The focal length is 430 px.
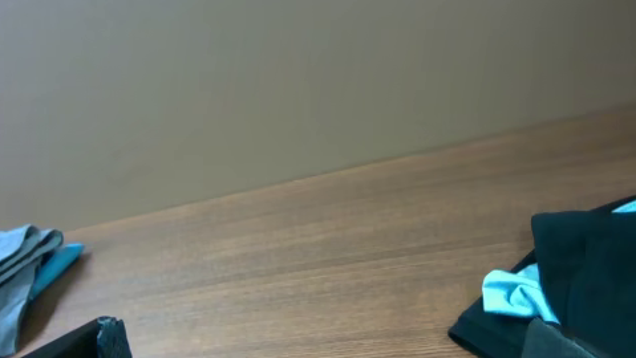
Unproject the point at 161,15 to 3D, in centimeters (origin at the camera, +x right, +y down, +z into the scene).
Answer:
(-20.6, -21.6, 57.0)

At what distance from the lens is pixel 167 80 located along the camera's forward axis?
61.1cm

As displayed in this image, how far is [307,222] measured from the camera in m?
0.529

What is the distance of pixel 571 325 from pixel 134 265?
50.0cm

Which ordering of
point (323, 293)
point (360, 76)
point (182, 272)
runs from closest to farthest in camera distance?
1. point (323, 293)
2. point (182, 272)
3. point (360, 76)

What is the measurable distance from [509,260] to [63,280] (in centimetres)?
57.0

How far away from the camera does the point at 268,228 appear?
1.791 feet

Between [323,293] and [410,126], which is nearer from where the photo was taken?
[323,293]

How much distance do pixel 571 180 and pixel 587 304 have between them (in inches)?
7.94

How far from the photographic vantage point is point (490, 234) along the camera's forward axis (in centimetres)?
40.0

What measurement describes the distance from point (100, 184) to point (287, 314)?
478 mm

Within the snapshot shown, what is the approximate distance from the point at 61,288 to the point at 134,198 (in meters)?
0.187

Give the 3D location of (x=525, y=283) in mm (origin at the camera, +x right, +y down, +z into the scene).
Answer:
(147, 74, 302)

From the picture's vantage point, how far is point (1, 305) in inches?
19.55

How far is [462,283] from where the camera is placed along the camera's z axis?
1.167 feet

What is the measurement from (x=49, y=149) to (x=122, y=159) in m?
0.124

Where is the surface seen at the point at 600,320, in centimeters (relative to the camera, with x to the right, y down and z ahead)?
(17.5, 8.8, 26.0)

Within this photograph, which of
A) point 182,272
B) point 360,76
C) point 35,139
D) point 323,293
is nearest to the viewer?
point 323,293

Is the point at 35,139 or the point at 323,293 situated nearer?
the point at 323,293

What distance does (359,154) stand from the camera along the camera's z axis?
24.56 inches

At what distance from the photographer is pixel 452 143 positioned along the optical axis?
1.956 feet

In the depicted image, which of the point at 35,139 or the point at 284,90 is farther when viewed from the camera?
the point at 35,139

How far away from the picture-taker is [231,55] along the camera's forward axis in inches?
22.89
